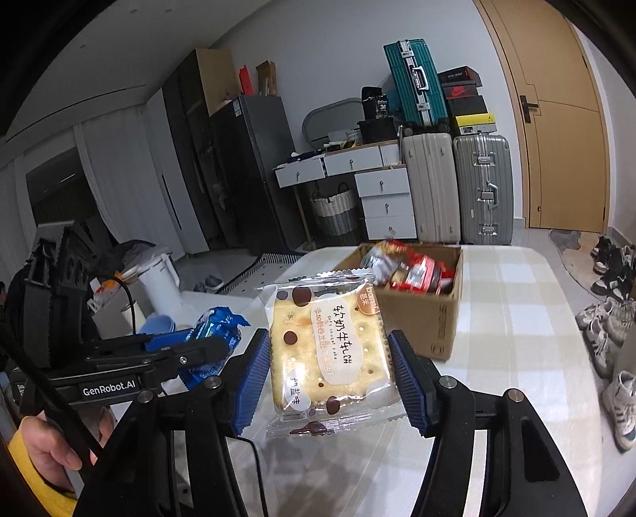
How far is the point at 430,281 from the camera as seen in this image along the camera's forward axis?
0.312 metres

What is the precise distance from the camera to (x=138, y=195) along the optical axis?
2372 mm

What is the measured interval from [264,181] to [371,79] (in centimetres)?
121.8

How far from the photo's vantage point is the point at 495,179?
106.5cm

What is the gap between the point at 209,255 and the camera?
2.865 m

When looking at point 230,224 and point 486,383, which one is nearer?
point 486,383

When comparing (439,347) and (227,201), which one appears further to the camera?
(227,201)

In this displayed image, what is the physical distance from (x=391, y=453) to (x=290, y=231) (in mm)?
2004

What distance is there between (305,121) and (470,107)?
4.468ft

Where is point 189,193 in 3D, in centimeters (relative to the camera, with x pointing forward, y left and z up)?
(243.0, 166.2, 97.9)

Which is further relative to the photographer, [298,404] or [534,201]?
[534,201]

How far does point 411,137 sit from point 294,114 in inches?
48.66

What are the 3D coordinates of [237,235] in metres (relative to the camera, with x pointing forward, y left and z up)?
(2.415, 0.976, 0.421)

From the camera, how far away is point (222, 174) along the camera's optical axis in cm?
205.7

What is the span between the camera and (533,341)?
260mm

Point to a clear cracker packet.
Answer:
[327, 353]

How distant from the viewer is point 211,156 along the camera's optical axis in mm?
2005

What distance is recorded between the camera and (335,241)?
1855mm
